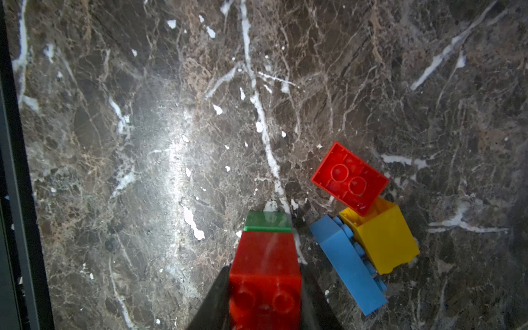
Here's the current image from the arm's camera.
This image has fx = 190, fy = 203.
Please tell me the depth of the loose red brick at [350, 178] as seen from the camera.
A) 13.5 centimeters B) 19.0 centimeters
A
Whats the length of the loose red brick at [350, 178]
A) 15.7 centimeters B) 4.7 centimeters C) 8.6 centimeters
B
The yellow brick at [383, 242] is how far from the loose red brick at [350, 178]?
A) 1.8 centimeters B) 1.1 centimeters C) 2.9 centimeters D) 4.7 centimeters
D
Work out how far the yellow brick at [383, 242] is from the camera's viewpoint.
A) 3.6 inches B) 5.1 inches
B
